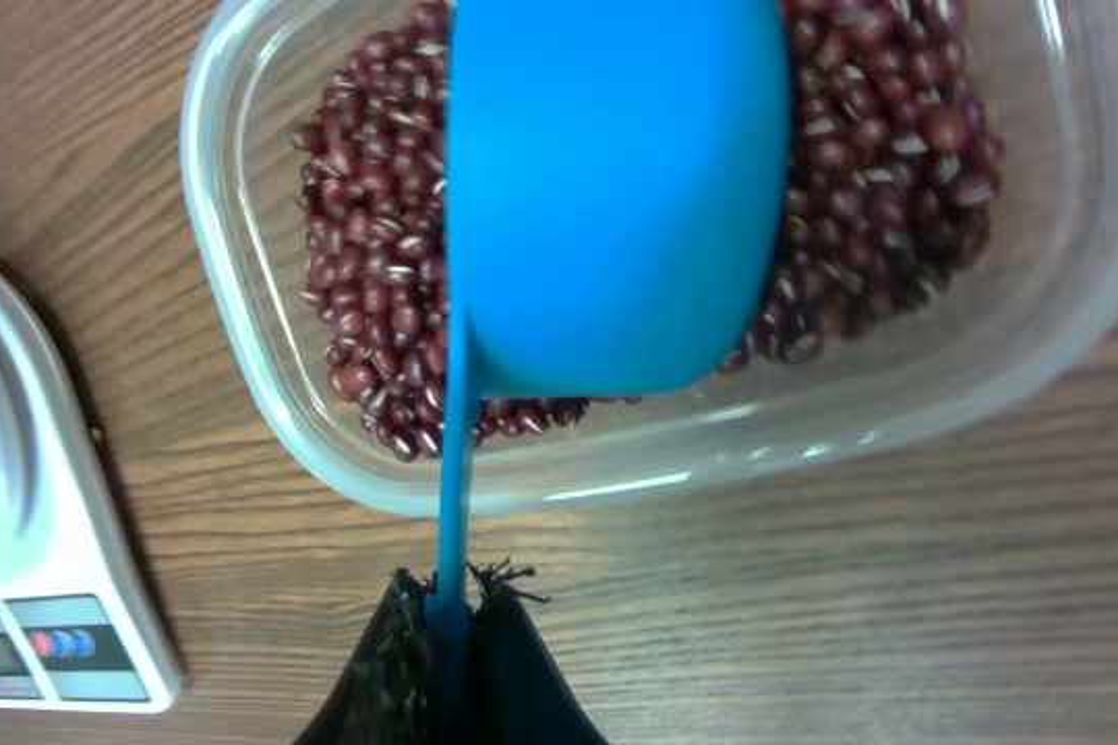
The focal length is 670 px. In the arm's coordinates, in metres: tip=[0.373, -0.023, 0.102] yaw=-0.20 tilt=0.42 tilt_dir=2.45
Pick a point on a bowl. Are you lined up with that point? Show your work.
Bowl: pixel (957, 338)
Spot straight below the gripper: (548, 500)
Gap right in the picture ≈ 0.065 m
Gap up in the picture ≈ 0.036 m
Picture right, in the arm's axes = (cos(yaw), sin(yaw)) = (cos(-0.20), sin(-0.20)) = (0.980, -0.199)
Picture up, in the arm's axes = (-sin(yaw), cos(yaw)) = (0.199, 0.980)
Move = gap right × picture right + gap up × picture up = 0.065 × (0.980, -0.199) + 0.036 × (0.199, 0.980) = (0.071, 0.022) m
Goal = tip + move = (0.373, -0.023) + (0.071, 0.022) = (0.444, -0.001) m
Length of the move = √(0.071² + 0.022²) = 0.074 m
Lined up (within 0.02 m)? 0.074 ≥ 0.02, so no
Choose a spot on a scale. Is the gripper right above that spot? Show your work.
Scale: pixel (42, 630)
Spot straight below the gripper: (548, 500)
Gap right in the picture ≈ -0.241 m
Gap up in the picture ≈ -0.125 m
Picture right, in the arm's axes = (cos(yaw), sin(yaw)) = (cos(-0.20), sin(-0.20)) = (0.980, -0.199)
Picture up, in the arm's axes = (-sin(yaw), cos(yaw)) = (0.199, 0.980)
Move = gap right × picture right + gap up × picture up = -0.241 × (0.980, -0.199) + (-0.125) × (0.199, 0.980) = (-0.261, -0.075) m
Goal = tip + move = (0.373, -0.023) + (-0.261, -0.075) = (0.112, -0.098) m
Length of the move = √((-0.261)² + (-0.075)²) = 0.272 m
Lined up (within 0.02 m)? 0.272 ≥ 0.02, so no
